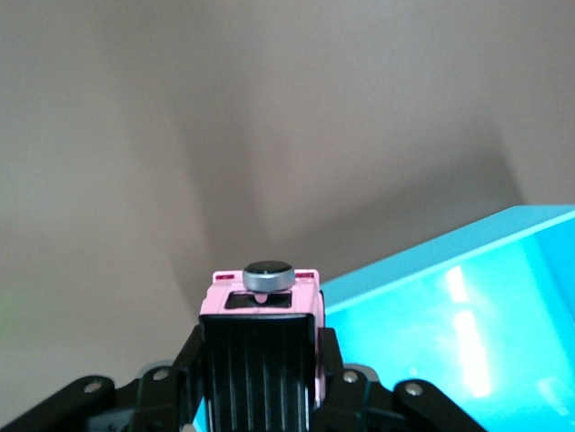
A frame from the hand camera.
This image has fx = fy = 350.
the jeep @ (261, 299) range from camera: 0.138 meters
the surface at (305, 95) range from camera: 0.321 meters
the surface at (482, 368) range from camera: 0.324 meters
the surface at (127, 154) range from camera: 0.356 meters
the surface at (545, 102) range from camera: 0.290 meters
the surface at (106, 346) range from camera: 0.388 meters
